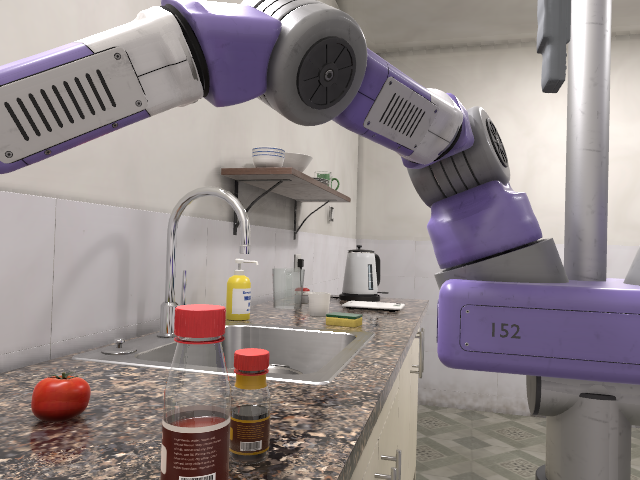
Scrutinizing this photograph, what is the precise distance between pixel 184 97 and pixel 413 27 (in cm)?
339.1

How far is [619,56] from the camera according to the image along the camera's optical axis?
133.87 inches

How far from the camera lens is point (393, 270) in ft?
12.321

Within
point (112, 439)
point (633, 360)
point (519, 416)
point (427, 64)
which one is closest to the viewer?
point (633, 360)

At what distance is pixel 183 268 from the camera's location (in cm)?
138.7

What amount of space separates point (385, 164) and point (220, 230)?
7.900 ft

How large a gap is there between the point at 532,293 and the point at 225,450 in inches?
13.83

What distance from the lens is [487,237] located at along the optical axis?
596 mm

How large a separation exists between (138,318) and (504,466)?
2.277 meters

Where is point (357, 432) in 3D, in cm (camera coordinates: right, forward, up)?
(4.6, 60.8, -23.5)

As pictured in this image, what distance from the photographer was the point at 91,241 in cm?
103.2

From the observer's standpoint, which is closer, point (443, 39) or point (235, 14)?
point (235, 14)

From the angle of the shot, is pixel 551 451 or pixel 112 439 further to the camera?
pixel 551 451

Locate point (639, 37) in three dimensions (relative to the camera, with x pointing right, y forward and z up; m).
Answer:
(2.164, 3.372, 1.372)

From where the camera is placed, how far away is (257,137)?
1.901 m

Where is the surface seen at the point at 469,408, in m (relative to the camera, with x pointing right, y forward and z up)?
(1.079, 3.591, -1.216)

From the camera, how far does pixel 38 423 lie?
1.989ft

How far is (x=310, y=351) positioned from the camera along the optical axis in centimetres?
133.3

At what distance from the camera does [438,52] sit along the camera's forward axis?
3.716 m

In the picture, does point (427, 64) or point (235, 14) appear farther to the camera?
point (427, 64)

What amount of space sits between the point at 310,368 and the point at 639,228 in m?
2.993

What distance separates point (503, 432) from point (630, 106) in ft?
7.665

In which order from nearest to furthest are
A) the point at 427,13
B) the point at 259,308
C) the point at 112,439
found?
the point at 112,439
the point at 259,308
the point at 427,13
